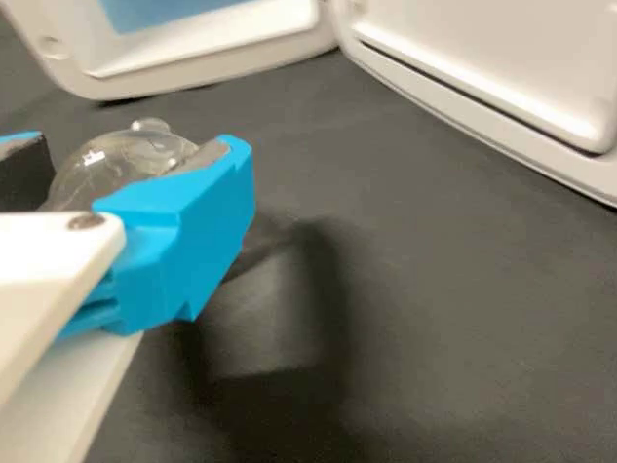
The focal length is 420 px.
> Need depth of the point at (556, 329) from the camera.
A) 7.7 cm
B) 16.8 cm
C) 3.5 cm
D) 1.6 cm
B
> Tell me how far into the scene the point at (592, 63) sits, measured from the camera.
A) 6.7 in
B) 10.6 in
A
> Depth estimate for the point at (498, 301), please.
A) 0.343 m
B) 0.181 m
B
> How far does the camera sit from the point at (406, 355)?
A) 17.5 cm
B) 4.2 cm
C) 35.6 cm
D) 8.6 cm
A
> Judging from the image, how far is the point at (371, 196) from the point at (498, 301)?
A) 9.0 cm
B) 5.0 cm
A
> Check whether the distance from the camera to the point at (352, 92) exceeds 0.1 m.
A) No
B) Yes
B
